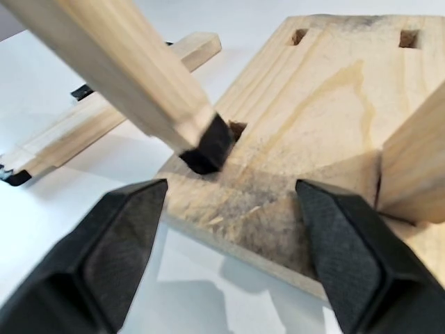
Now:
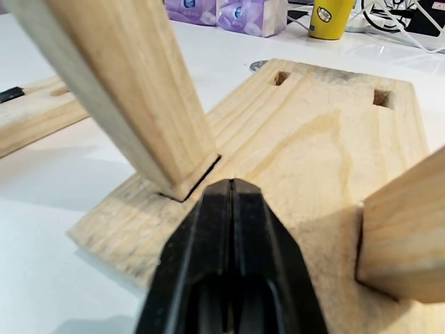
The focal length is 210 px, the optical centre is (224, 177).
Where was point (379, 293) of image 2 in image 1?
on the gripper
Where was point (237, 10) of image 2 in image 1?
out of view
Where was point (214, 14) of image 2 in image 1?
out of view
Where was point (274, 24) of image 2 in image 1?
out of view
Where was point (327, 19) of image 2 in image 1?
out of view
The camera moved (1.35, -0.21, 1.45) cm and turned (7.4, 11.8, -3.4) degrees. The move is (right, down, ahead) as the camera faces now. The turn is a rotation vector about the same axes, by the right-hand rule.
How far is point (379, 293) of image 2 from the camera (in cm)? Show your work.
Match in image 1: it moves with the camera, so can't triangulate
Estimated depth ≈ 7.5 cm
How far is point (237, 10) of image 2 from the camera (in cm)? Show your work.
Match in image 1: out of view, so can't triangulate
Estimated depth ≈ 40.6 cm
